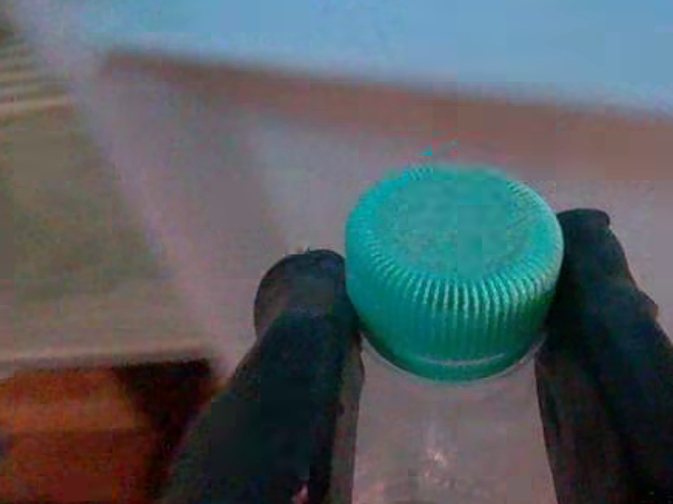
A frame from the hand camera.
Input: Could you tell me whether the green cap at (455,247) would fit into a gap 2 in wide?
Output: yes
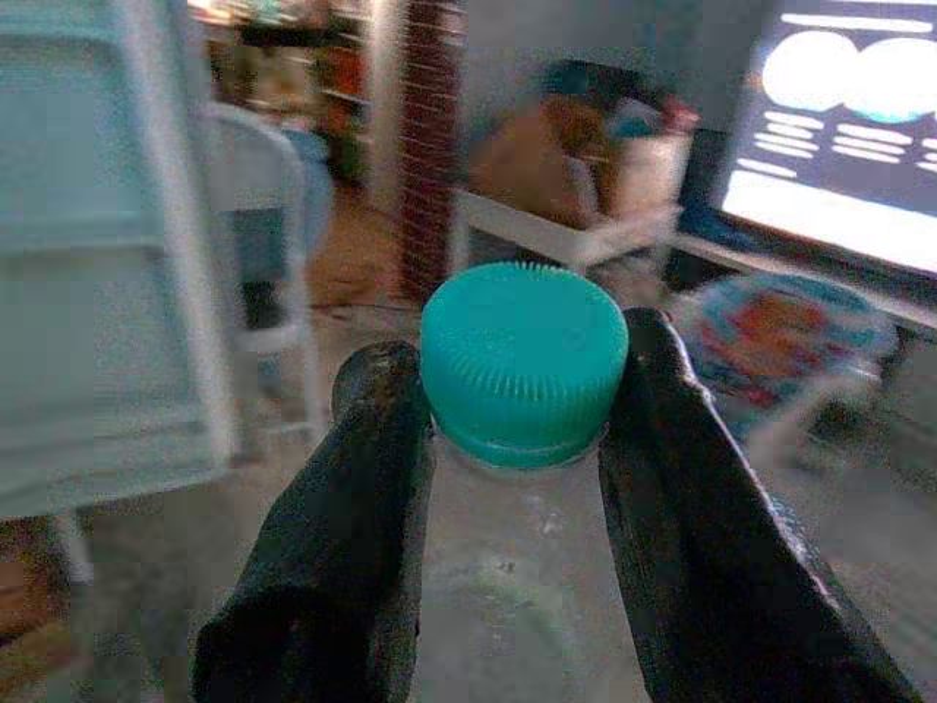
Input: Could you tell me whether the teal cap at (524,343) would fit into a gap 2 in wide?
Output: yes
